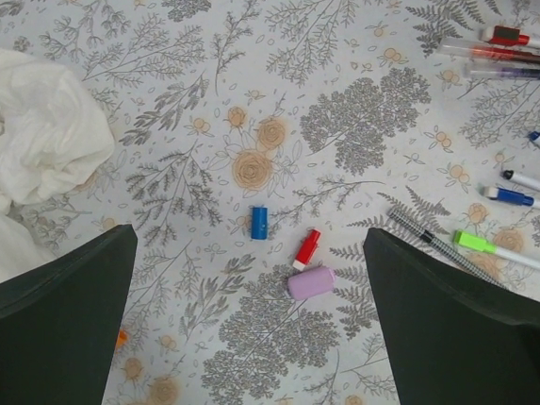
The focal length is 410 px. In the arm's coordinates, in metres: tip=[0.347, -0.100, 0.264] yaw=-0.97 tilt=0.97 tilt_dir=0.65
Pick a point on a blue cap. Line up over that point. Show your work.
Blue cap: at (259, 226)
Going straight down, the gripper lands at: (273, 226)
Offset right in the image ≈ -0.013 m
Offset up in the image ≈ 0.000 m
Image right, in the arm's axes = (cos(yaw), sin(yaw)) = (cos(-0.97), sin(-0.97)) = (0.565, -0.825)
Image up, in the arm's axes = (-sin(yaw), cos(yaw)) = (0.825, 0.565)
Move = offset right × image right + offset up × image up = -0.013 × (0.565, -0.825) + 0.000 × (0.825, 0.565) = (-0.007, 0.011) m
New position = tip + move = (0.347, -0.100) + (-0.007, 0.011) = (0.340, -0.089) m
Distance to move = √((-0.007)² + 0.011²) = 0.013 m
Lined up before moving (within 0.02 m)? 0.013 < 0.02, so yes
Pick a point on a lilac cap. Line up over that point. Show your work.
Lilac cap: at (312, 282)
Going straight down, the gripper lands at: (273, 226)
Offset right in the image ≈ 0.037 m
Offset up in the image ≈ -0.052 m
Image right, in the arm's axes = (cos(yaw), sin(yaw)) = (cos(-0.97), sin(-0.97)) = (0.565, -0.825)
Image up, in the arm's axes = (-sin(yaw), cos(yaw)) = (0.825, 0.565)
Move = offset right × image right + offset up × image up = 0.037 × (0.565, -0.825) + (-0.052) × (0.825, 0.565) = (-0.022, -0.060) m
New position = tip + move = (0.347, -0.100) + (-0.022, -0.060) = (0.325, -0.160) m
Distance to move = √((-0.022)² + (-0.060)²) = 0.064 m
Lined up before moving (within 0.02 m)? 0.064 ≥ 0.02, so no
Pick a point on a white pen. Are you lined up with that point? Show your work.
White pen: at (500, 194)
Going straight down, the gripper lands at: (273, 226)
Offset right in the image ≈ 0.211 m
Offset up in the image ≈ 0.031 m
Image right, in the arm's axes = (cos(yaw), sin(yaw)) = (cos(-0.97), sin(-0.97)) = (0.565, -0.825)
Image up, in the arm's axes = (-sin(yaw), cos(yaw)) = (0.825, 0.565)
Move = offset right × image right + offset up × image up = 0.211 × (0.565, -0.825) + 0.031 × (0.825, 0.565) = (0.145, -0.157) m
New position = tip + move = (0.347, -0.100) + (0.145, -0.157) = (0.492, -0.257) m
Distance to move = √(0.145² + (-0.157)²) = 0.214 m
Lined up (within 0.02 m)? 0.214 ≥ 0.02, so no
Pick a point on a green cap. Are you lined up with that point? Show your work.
Green cap: at (465, 239)
Going straight down, the gripper lands at: (273, 226)
Offset right in the image ≈ 0.178 m
Offset up in the image ≈ -0.011 m
Image right, in the arm's axes = (cos(yaw), sin(yaw)) = (cos(-0.97), sin(-0.97)) = (0.565, -0.825)
Image up, in the arm's axes = (-sin(yaw), cos(yaw)) = (0.825, 0.565)
Move = offset right × image right + offset up × image up = 0.178 × (0.565, -0.825) + (-0.011) × (0.825, 0.565) = (0.091, -0.153) m
New position = tip + move = (0.347, -0.100) + (0.091, -0.153) = (0.438, -0.253) m
Distance to move = √(0.091² + (-0.153)²) = 0.178 m
Lined up (within 0.02 m)? 0.178 ≥ 0.02, so no
